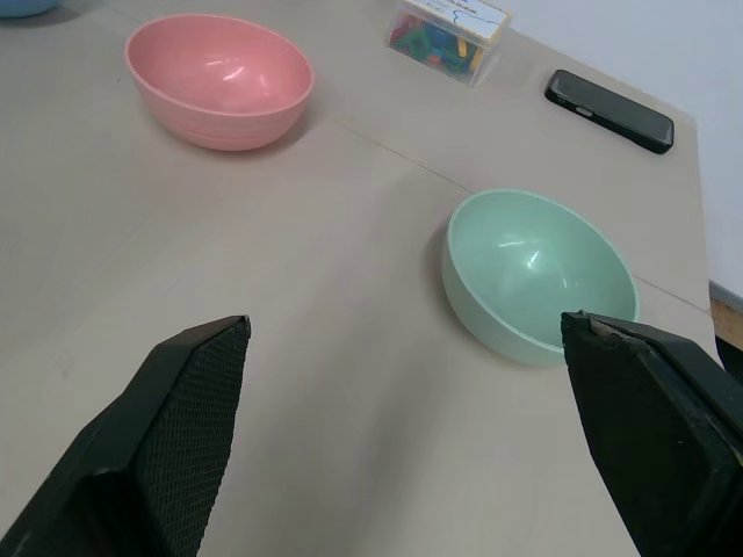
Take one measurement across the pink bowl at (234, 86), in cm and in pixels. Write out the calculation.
Real size ≈ 12.7 cm
Edges: (125, 51), (302, 109)
Size in pixels = √((302 - 125)² + (109 - 51)²) = 186 px
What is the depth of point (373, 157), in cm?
40.7
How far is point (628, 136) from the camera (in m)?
0.563
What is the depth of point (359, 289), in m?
0.312
